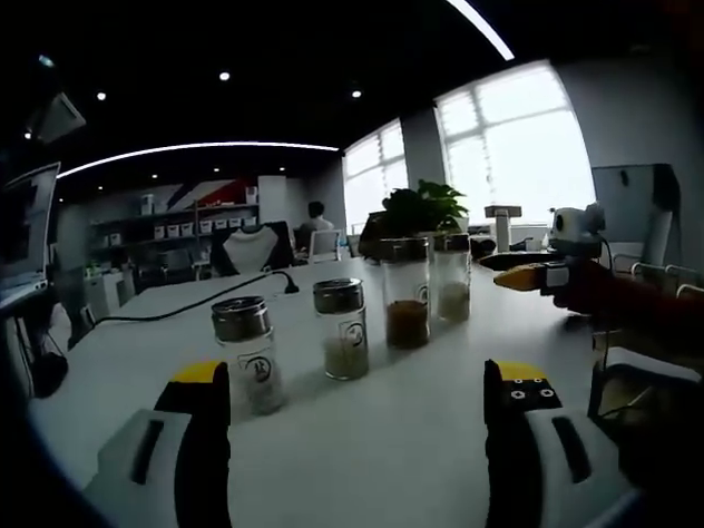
Find the distance between the point at <185, 214> and the camera. Measure in cm. Answer: The photo places the point at <185, 214> at a depth of 395cm.
Find the distance between the point at <476, 196> and the camera. Measure in cm. Answer: The photo places the point at <476, 196> at a depth of 225cm.
Find the distance between the point at <350, 81> and the camera. Measure in cm. Answer: The photo places the point at <350, 81> at a depth of 237cm.
Find the distance between the point at <543, 353> and the camera. Measure in cm. Answer: The photo places the point at <543, 353> at a depth of 17cm.
Find the distance between the point at <264, 384> and the camera. Measure in cm. Answer: The photo places the point at <264, 384> at a depth of 15cm.
